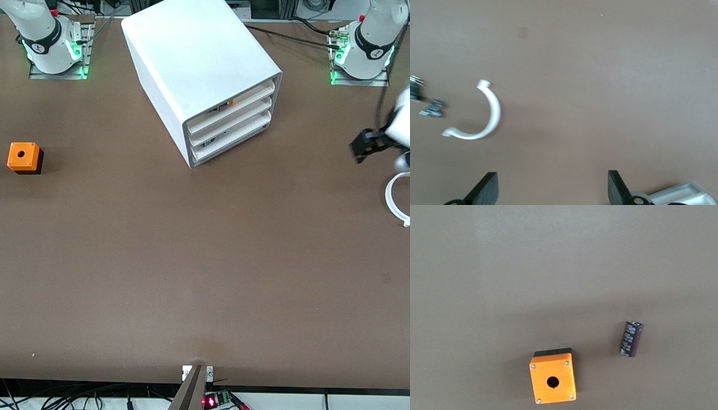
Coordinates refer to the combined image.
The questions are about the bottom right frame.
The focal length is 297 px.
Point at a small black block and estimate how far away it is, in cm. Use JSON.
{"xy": [631, 338], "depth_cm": 53.4}
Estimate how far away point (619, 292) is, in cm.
53.7
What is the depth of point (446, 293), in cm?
53.8
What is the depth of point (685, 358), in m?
0.57
